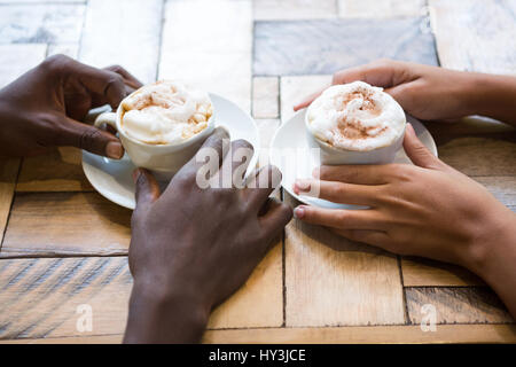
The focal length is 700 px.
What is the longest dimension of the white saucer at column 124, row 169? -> 162 mm.
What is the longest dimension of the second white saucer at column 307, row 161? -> 157 mm.
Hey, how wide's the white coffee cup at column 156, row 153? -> 91 mm.
